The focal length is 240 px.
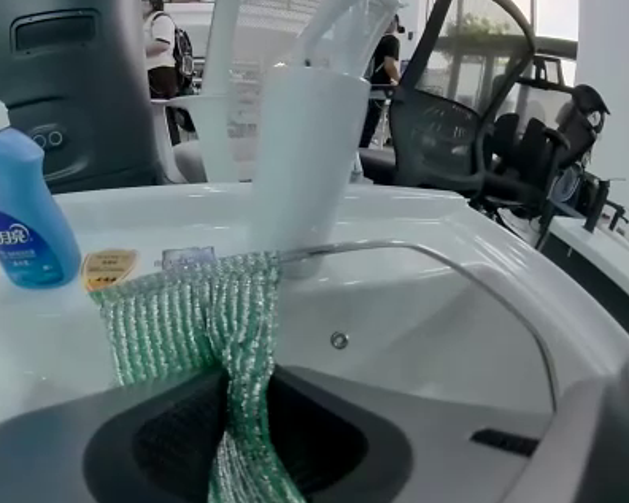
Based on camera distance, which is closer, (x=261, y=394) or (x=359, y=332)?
(x=261, y=394)

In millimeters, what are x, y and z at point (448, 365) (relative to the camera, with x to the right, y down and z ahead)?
(143, 114, 234)

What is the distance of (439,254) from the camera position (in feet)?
0.697

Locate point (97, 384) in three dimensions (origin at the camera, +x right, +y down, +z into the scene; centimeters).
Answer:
(-13.8, 9.4, 10.4)

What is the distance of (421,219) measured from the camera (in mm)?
267

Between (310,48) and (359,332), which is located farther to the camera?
(359,332)

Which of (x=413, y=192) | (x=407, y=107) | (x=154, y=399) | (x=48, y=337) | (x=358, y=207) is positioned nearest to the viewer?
(x=154, y=399)

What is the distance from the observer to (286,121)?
3.98 inches

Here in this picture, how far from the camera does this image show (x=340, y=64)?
0.106 m

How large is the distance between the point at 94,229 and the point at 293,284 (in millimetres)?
155

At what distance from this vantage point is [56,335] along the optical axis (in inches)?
3.17

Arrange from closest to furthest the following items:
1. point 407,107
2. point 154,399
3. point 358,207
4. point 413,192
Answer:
1. point 154,399
2. point 358,207
3. point 413,192
4. point 407,107

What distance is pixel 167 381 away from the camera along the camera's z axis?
0.226ft

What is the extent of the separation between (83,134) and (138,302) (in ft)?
1.152

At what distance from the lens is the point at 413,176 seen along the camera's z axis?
651 mm

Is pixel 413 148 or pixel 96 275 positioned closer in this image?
pixel 96 275

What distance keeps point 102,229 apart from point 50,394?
0.132 meters

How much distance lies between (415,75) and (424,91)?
6.2 centimetres

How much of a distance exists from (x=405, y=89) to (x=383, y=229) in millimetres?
558

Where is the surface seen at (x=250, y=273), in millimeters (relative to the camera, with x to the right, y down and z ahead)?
(-27, 10, 100)

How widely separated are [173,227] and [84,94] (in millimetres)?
293

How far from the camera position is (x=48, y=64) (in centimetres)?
13.7

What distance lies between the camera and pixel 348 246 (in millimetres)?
176
